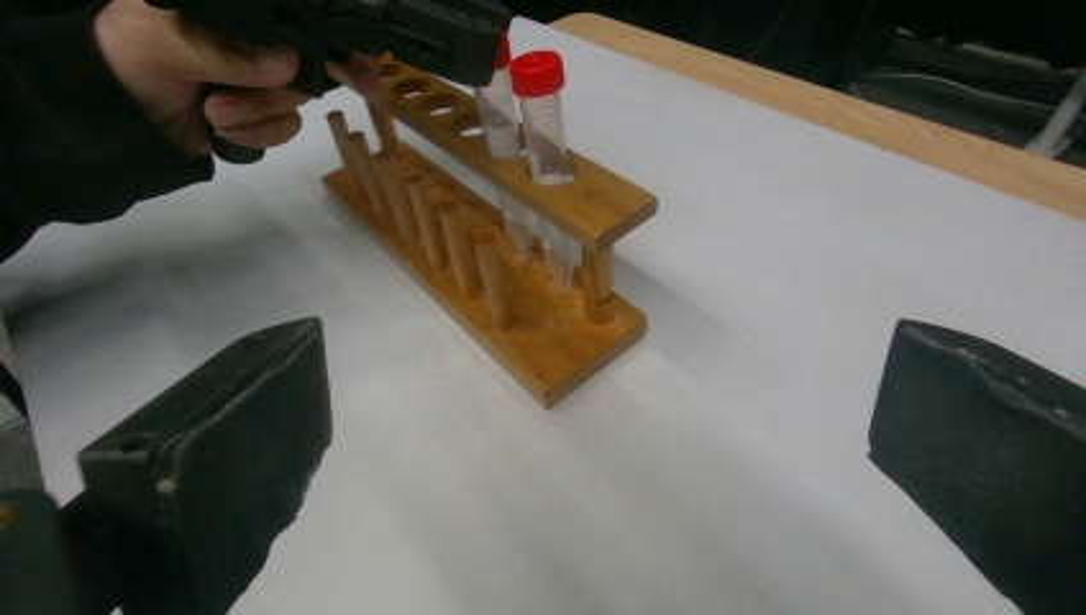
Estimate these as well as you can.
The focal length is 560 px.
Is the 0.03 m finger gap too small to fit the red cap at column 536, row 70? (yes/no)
No.
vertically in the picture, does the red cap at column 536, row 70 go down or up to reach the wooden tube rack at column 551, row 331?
down
